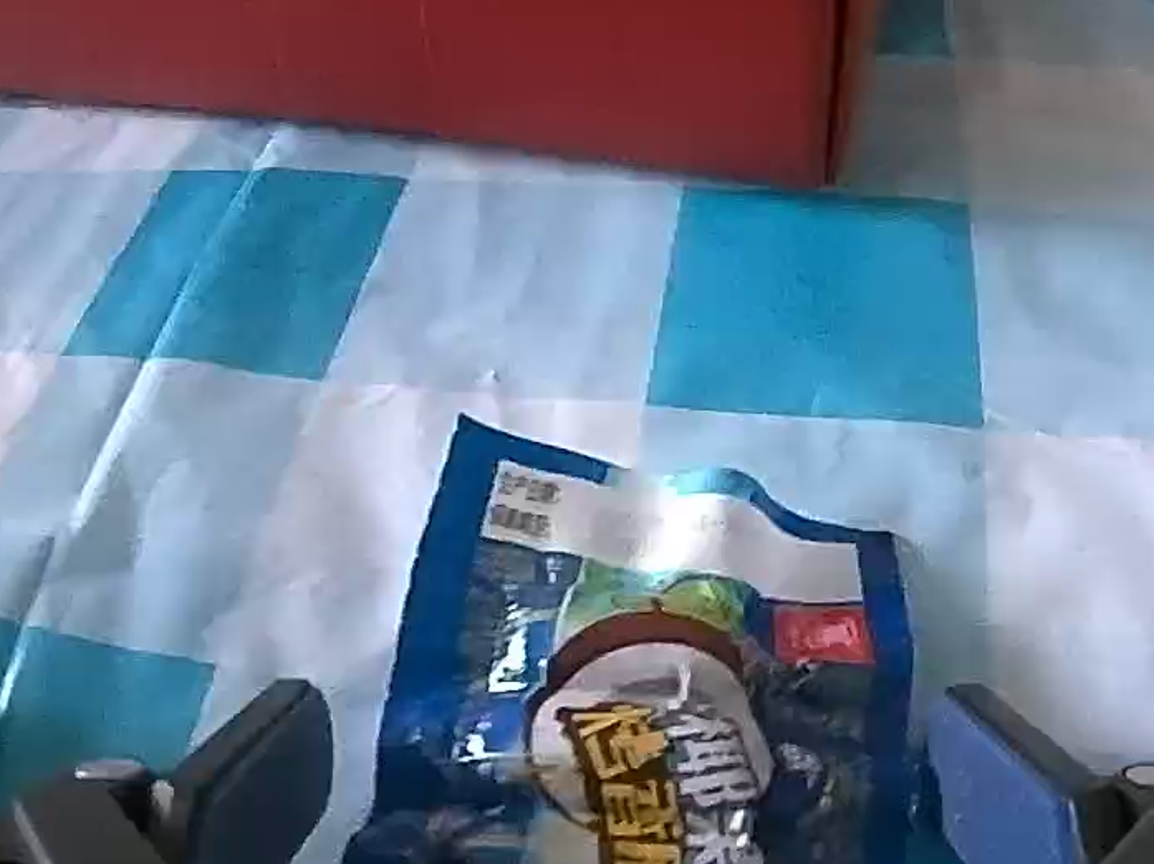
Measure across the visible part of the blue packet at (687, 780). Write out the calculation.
Physical size ≈ 6.0 cm
Endpoints: (381, 731), (912, 817)
Size in pixels = sqrt((912 - 381)^2 + (817 - 731)^2) = 538 px
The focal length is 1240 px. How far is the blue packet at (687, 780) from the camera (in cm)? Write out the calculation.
Depth = focal length * physical size / size in pixels = 1240 * 6.0 / 538 = 13.8 cm
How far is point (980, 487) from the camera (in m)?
0.18
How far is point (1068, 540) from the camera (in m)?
0.17
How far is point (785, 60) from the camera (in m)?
0.20
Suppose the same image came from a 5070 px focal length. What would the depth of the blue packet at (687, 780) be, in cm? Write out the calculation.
Depth = focal length * physical size / size in pixels = 5070 * 6.0 / 538 = 56.5 cm
